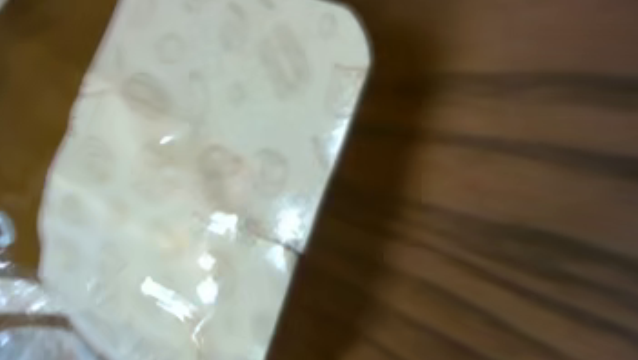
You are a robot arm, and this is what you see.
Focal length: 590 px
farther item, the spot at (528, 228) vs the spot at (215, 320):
The spot at (215, 320).
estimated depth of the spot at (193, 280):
0.085 m.
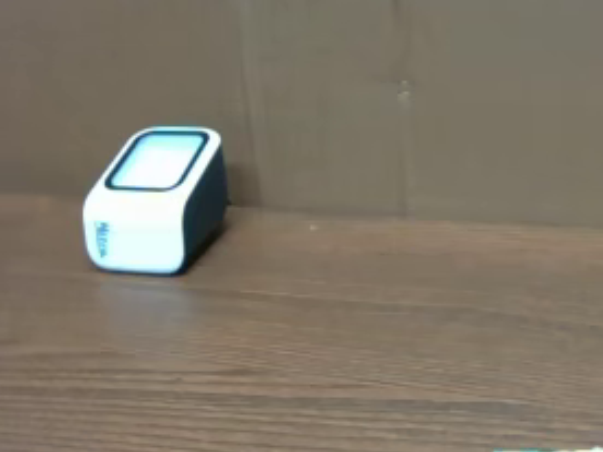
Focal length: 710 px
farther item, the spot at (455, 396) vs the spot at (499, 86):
The spot at (499, 86).
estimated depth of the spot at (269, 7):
0.626 m.
